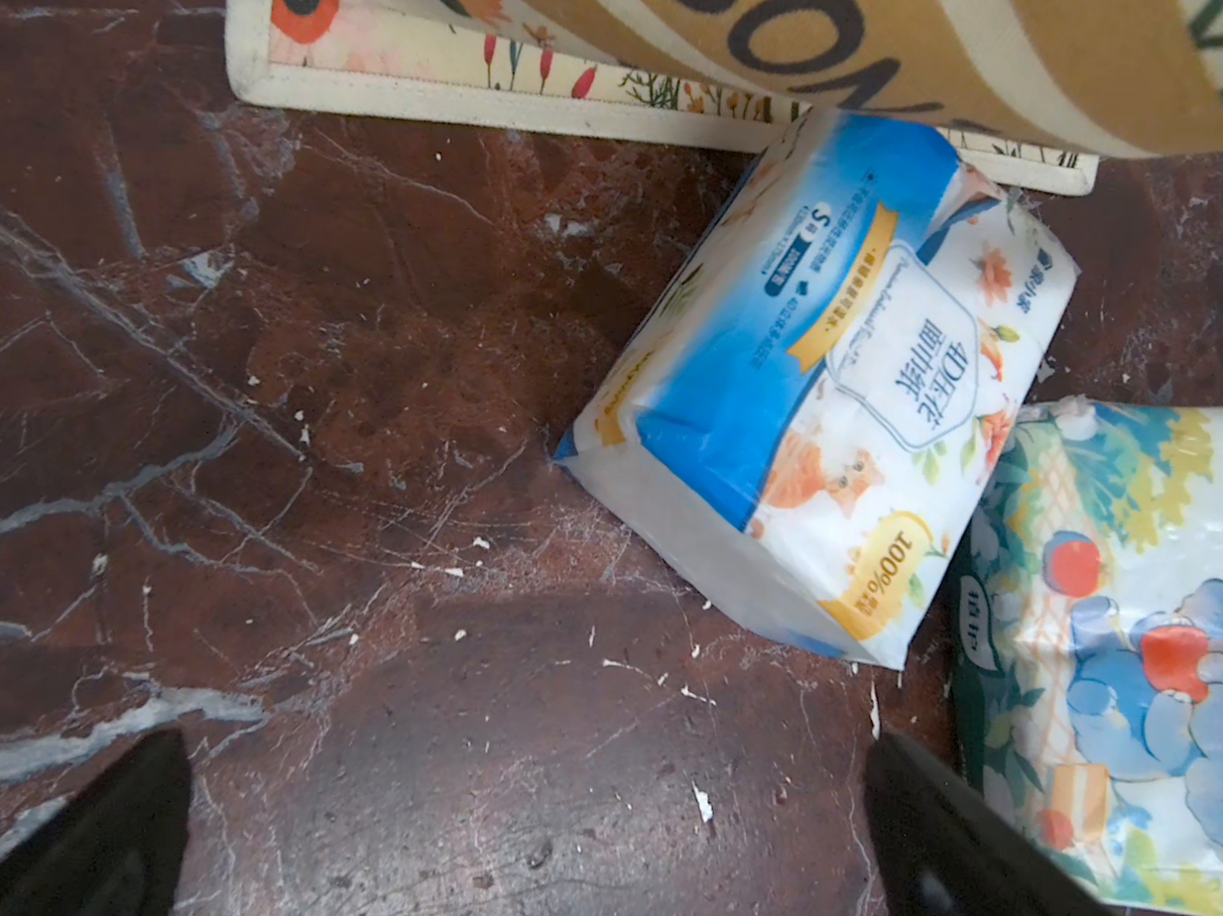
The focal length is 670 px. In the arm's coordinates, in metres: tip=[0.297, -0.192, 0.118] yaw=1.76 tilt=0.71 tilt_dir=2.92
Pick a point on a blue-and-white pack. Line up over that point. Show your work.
Blue-and-white pack: pixel (791, 432)
Going straight down, the gripper lands at: (413, 643)
Gap right in the image ≈ 0.076 m
Gap up in the image ≈ 0.053 m
Image right, in the arm's axes = (cos(yaw), sin(yaw)) = (cos(1.76), sin(1.76)) = (-0.188, 0.982)
Image up, in the arm's axes = (-sin(yaw), cos(yaw)) = (-0.982, -0.188)
Move = gap right × image right + gap up × image up = 0.076 × (-0.188, 0.982) + 0.053 × (-0.982, -0.188) = (-0.066, 0.065) m
New position = tip + move = (0.297, -0.192) + (-0.066, 0.065) = (0.231, -0.127) m
Distance to move = √((-0.066)² + 0.065²) = 0.093 m
Lined up already (within 0.02 m)? 0.093 ≥ 0.02, so no
